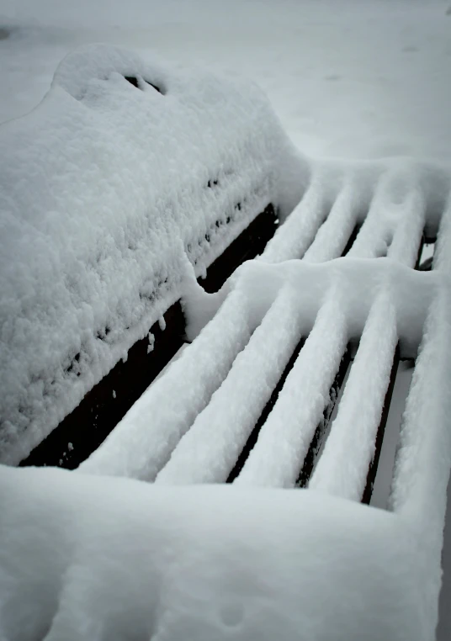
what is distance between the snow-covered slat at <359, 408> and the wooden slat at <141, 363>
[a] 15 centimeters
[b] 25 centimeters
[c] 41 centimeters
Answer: [c] 41 centimeters
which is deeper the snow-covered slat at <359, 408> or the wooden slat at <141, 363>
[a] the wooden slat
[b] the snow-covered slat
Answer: [a] the wooden slat
